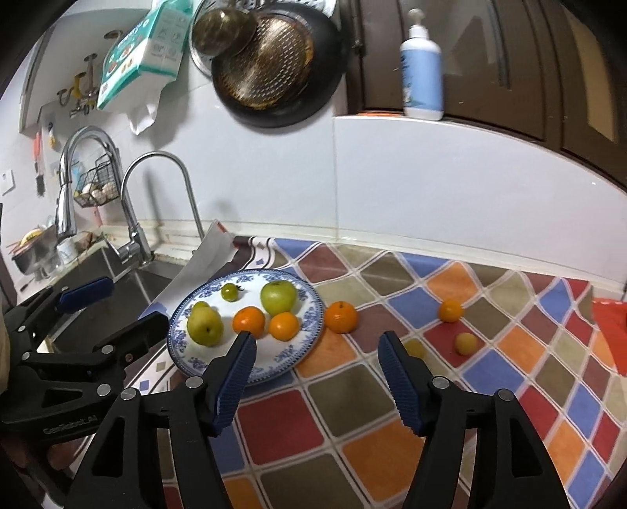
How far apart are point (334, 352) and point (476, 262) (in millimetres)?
262

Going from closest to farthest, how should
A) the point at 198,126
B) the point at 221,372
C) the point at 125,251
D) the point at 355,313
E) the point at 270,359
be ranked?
the point at 221,372 < the point at 270,359 < the point at 355,313 < the point at 198,126 < the point at 125,251

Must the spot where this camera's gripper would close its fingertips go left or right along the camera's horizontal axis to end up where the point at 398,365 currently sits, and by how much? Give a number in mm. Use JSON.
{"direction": "right", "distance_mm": 32}

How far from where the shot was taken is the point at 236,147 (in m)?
0.38

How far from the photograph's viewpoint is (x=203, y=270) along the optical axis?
0.40 meters

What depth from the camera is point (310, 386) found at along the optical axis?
0.763 feet

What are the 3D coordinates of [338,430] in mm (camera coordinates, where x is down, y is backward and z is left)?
(151, -188, -20)

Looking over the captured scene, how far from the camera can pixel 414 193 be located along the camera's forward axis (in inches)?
12.98

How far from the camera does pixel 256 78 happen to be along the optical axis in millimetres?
260

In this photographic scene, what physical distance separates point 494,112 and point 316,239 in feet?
1.30

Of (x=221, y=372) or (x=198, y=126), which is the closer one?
(x=221, y=372)

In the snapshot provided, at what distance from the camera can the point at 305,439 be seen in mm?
182

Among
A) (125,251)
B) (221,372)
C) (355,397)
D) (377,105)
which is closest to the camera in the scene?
(221,372)

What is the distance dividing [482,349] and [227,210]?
1.669ft

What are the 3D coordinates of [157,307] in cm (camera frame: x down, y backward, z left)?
(6.5, -33.9, 26.8)

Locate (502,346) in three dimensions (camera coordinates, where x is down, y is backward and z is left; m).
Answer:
(0.103, -0.238, -0.244)

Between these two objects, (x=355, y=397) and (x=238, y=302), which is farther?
(x=238, y=302)

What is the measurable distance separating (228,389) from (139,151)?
2.257 feet

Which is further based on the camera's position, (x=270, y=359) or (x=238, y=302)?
(x=238, y=302)

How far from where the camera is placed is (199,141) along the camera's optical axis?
395mm

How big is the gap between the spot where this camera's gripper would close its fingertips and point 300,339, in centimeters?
15.6

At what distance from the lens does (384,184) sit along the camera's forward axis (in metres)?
0.34

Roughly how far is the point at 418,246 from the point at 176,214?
561 millimetres

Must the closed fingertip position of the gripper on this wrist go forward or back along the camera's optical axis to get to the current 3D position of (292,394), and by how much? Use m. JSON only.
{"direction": "forward", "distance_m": 0.095}

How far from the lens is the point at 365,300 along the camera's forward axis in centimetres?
34.1

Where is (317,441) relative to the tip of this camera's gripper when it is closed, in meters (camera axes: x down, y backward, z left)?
(0.121, -0.051, 0.001)

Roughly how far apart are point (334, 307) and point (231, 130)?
0.35 meters
